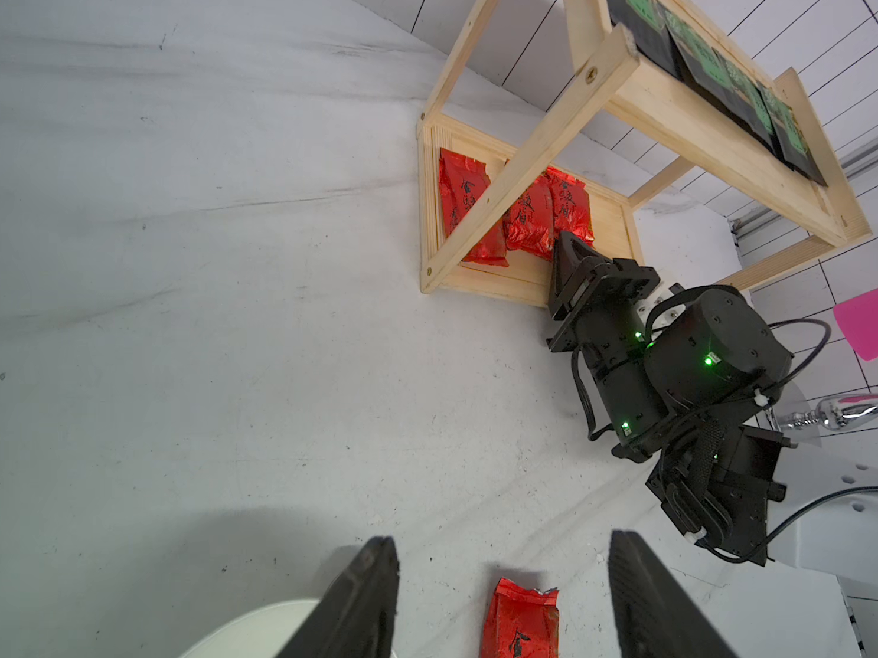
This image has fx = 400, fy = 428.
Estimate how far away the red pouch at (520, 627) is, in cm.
28.6
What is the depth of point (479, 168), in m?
0.374
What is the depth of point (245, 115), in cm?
30.8
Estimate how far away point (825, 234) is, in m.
0.325
